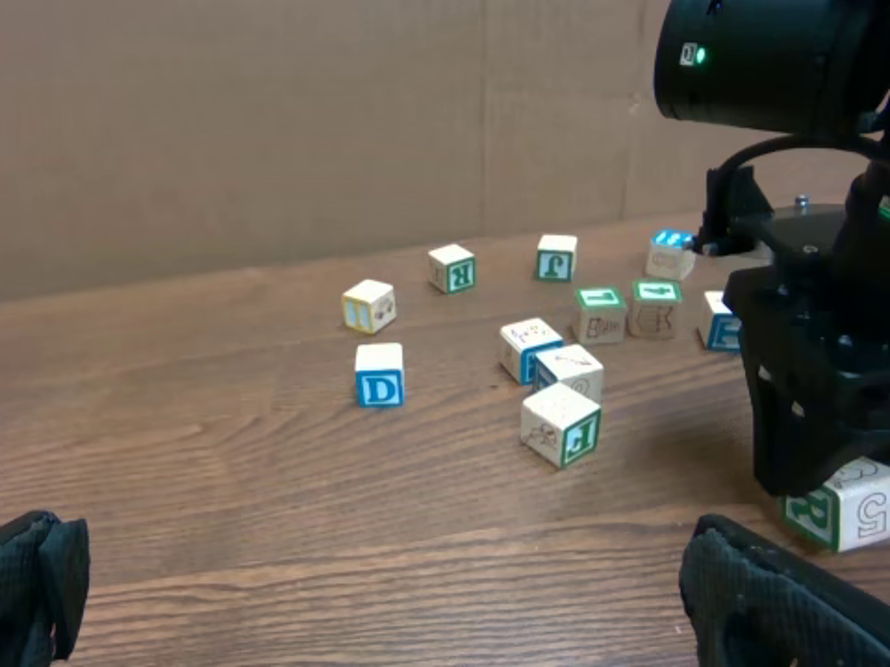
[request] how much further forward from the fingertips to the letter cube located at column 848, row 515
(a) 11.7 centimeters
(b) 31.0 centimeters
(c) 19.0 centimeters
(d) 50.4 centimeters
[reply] a
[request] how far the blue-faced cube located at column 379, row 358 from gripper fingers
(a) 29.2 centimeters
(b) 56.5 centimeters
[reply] a
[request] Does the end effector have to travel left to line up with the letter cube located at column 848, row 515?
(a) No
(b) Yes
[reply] a
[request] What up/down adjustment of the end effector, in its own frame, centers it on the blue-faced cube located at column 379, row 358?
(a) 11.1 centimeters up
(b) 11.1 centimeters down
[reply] b
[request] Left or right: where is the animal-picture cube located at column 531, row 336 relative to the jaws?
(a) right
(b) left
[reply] a
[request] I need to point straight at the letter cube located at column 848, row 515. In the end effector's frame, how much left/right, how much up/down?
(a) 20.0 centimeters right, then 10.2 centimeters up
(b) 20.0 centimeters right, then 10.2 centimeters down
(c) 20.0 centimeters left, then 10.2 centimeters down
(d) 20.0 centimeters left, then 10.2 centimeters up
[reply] b
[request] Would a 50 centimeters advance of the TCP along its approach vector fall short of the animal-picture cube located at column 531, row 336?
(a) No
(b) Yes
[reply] a
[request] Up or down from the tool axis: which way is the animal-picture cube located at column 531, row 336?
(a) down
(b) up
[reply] a
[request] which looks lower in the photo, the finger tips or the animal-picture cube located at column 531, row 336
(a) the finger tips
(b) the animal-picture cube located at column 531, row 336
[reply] a
